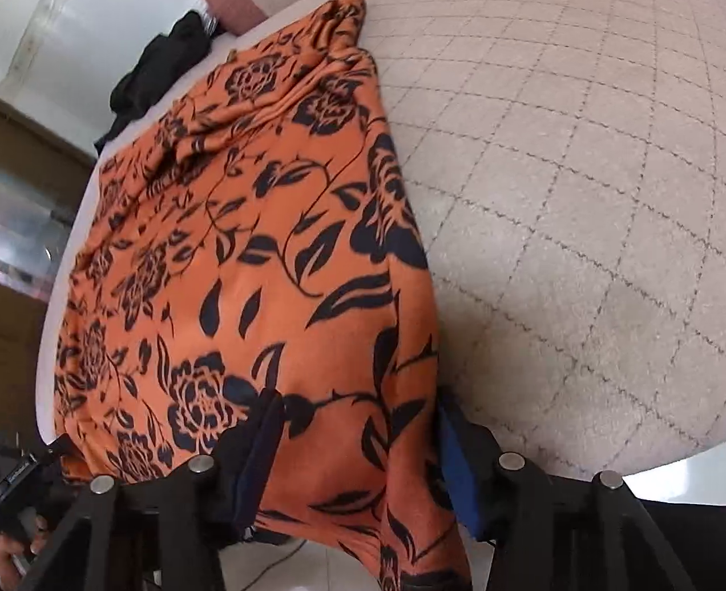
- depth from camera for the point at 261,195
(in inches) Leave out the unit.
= 8.0
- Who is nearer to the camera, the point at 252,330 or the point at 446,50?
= point at 252,330
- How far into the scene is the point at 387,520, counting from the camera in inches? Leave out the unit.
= 4.0
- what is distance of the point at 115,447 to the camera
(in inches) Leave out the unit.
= 8.3
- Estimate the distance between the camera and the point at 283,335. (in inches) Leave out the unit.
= 6.2
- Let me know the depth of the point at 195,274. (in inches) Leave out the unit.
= 8.1
